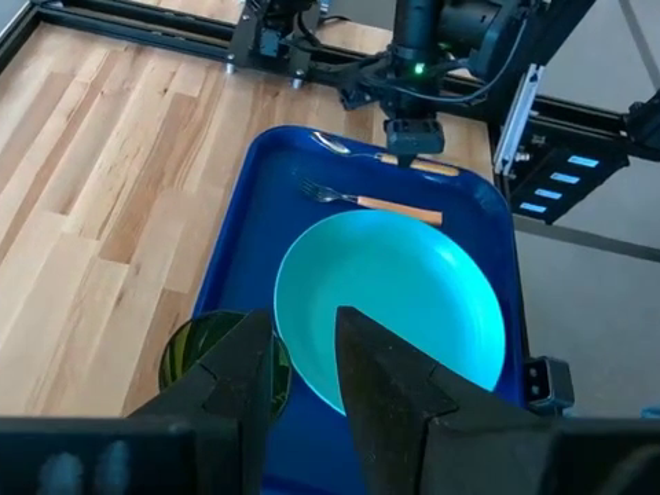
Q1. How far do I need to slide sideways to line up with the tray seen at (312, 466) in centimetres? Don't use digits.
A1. Right: three centimetres

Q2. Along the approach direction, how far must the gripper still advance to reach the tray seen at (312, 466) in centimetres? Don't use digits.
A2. Twenty-three centimetres

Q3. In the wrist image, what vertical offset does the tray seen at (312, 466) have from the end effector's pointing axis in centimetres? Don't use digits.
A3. Down: twenty-nine centimetres

